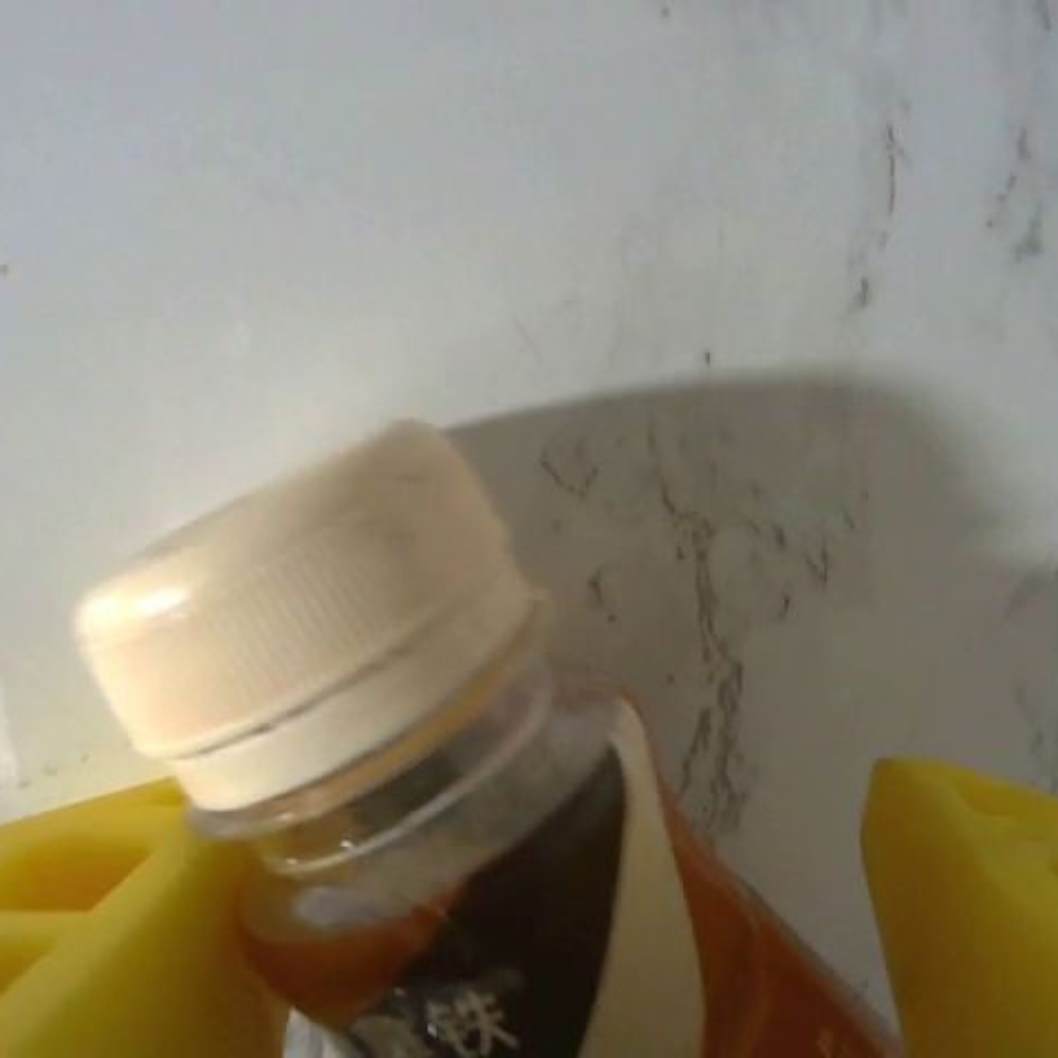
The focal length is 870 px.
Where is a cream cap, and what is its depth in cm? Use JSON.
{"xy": [300, 627], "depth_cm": 6.0}
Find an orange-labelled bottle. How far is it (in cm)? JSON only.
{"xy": [486, 882], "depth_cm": 6.4}
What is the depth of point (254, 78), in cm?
7.3
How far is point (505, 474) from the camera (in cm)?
8.9
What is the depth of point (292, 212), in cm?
7.6
